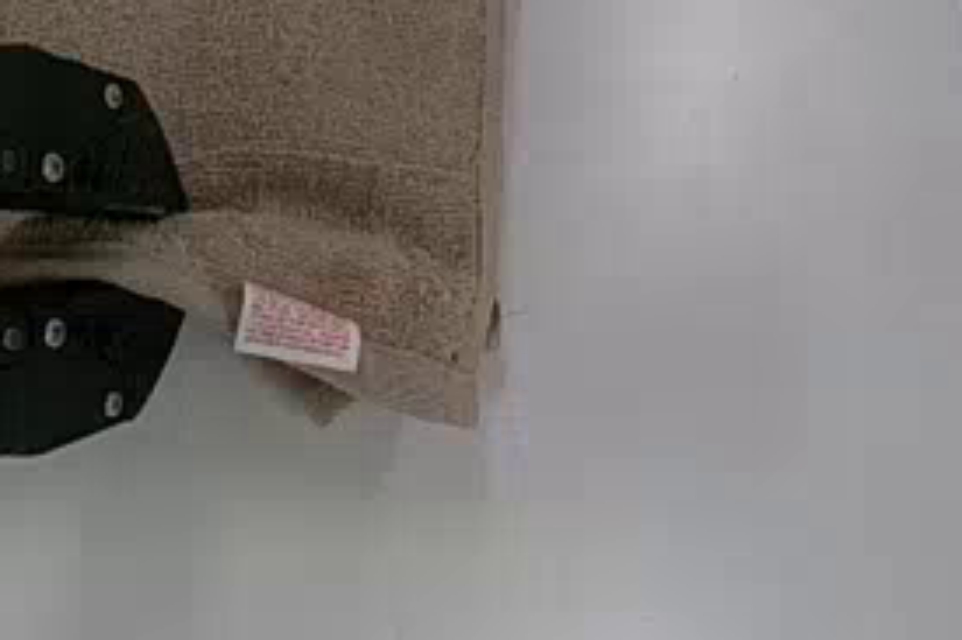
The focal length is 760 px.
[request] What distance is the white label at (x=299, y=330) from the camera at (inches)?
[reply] 7.0 in
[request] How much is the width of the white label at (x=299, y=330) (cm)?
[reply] 1.4 cm
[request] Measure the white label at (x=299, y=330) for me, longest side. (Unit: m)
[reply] 0.029 m
